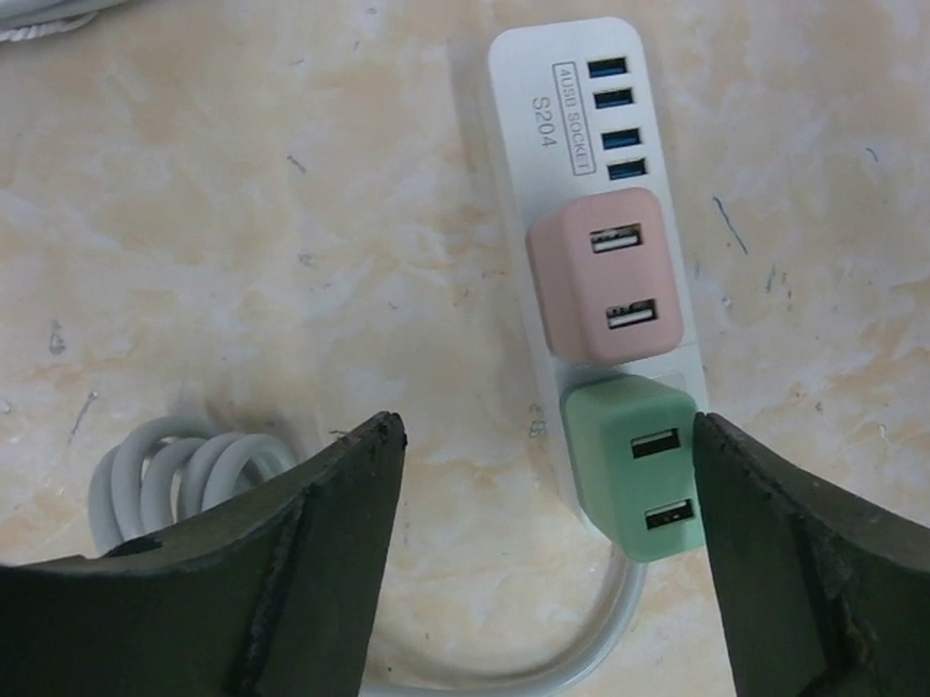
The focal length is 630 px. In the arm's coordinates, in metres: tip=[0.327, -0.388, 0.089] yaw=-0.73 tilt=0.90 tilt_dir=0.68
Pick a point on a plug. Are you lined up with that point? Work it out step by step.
Plug: at (597, 246)
Where the gripper would land if lowered vertically: (507, 406)
Offset right in the picture ~ 0.010 m
Offset up in the picture ~ 0.043 m
Picture right, in the arm's axes = (cos(yaw), sin(yaw)) = (cos(-0.73), sin(-0.73)) = (0.745, -0.667)
Picture up, in the arm's axes = (-sin(yaw), cos(yaw)) = (0.667, 0.745)
Move = offset right * picture right + offset up * picture up = 0.010 * (0.745, -0.667) + 0.043 * (0.667, 0.745) = (0.036, 0.025) m
Goal = tip + move = (0.327, -0.388) + (0.036, 0.025) = (0.363, -0.363) m
Length of the move = sqrt(0.036**2 + 0.025**2) = 0.044 m
Lined up (within 0.02 m)? 0.044 >= 0.02, so no
